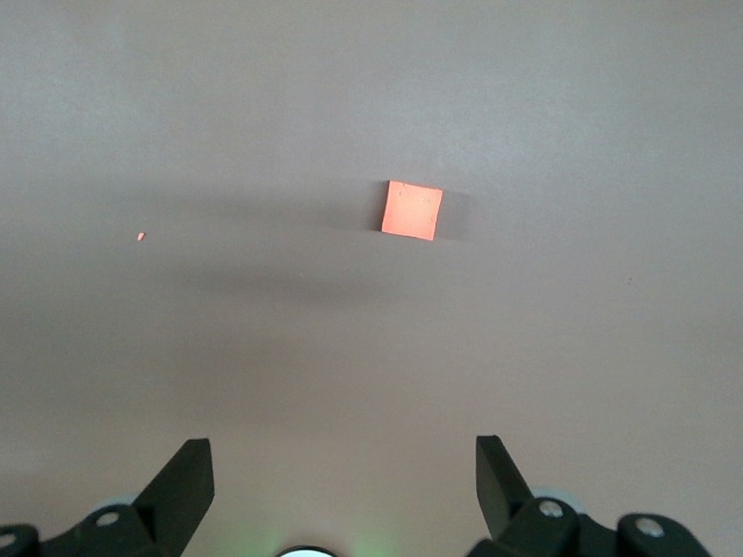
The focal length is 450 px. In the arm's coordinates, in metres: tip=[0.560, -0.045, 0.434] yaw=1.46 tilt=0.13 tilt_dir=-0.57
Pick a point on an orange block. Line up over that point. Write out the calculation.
Orange block: pixel (412, 211)
Spot straight below the gripper: (382, 246)
Error right in the picture: about 0.038 m
Error up in the picture: about 0.050 m
Picture right, in the arm's axes = (cos(yaw), sin(yaw)) = (cos(1.46), sin(1.46)) = (0.111, 0.994)
Picture up, in the arm's axes = (-sin(yaw), cos(yaw)) = (-0.994, 0.111)
Move = error right * picture right + error up * picture up = 0.038 * (0.111, 0.994) + 0.050 * (-0.994, 0.111) = (-0.045, 0.043) m
Target = tip + move = (0.560, -0.045) + (-0.045, 0.043) = (0.515, -0.002) m
Distance to move = sqrt((-0.045)^2 + 0.043^2) = 0.062 m
Lined up already (within 0.02 m)? 0.062 >= 0.02, so no
